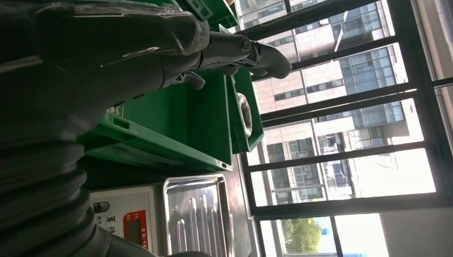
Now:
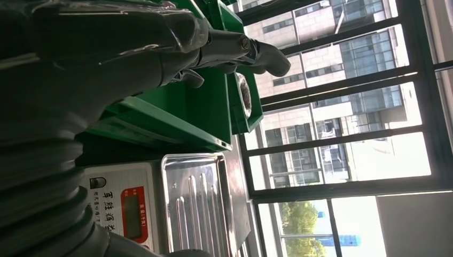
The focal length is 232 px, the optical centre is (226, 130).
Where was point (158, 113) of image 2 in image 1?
[161, 139]
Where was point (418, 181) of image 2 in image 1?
[423, 198]
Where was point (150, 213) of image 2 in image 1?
[152, 237]
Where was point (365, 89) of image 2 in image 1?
[366, 105]
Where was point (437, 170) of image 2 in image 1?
[441, 187]
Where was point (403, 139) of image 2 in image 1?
[406, 155]
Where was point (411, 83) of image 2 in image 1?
[411, 99]
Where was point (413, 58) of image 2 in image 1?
[412, 74]
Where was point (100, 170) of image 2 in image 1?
[103, 195]
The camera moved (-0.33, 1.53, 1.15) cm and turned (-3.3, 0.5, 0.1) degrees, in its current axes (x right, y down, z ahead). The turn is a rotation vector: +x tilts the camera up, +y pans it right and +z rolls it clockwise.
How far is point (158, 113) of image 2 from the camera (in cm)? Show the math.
Match in image 1: (161, 139)
Lens distortion: small
Without the rotation = (161, 139) rotated by (3.3, -0.5, -0.1) degrees = (159, 126)
Disparity in y = 126 - 113 = 13 px
Pixels from centre = 126 - 130 = -4 px
Depth = (focal length * move down - pixels from centre * move ahead) / disparity = (232 * 1.53 - (-4) * 1.15) / 13 = (354.96 - (-4.6)) / 13 = 359.56 / 13 = 27.7 cm
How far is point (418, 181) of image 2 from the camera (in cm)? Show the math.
Match in image 1: (423, 198)
Lens distortion: small
Without the rotation = (423, 198) rotated by (3.3, -0.5, -0.1) degrees = (417, 183)
Disparity in y = 183 - 181 = 2 px, too small to triangulate
Depth by eye ~ 177.6 cm
